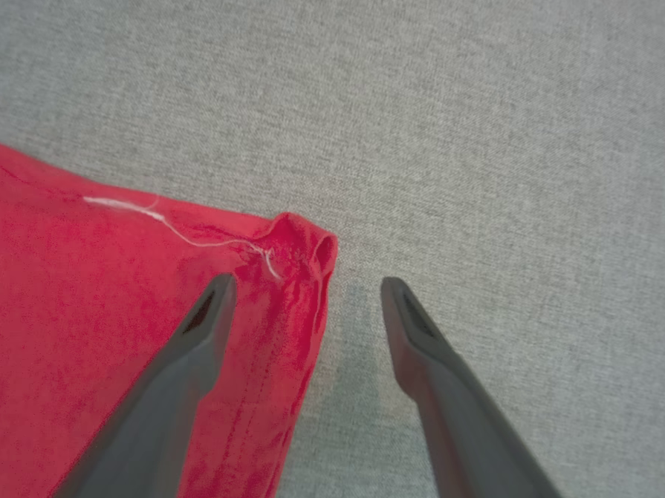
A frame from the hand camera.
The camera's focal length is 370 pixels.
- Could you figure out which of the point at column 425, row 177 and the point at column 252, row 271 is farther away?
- the point at column 425, row 177
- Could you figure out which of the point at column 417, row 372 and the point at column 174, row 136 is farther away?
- the point at column 174, row 136
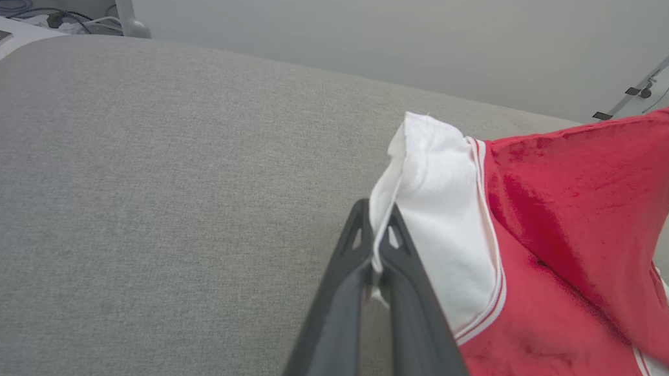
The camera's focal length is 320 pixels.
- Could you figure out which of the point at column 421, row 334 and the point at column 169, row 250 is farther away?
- the point at column 169, row 250
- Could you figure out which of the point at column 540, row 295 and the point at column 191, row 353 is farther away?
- the point at column 540, row 295
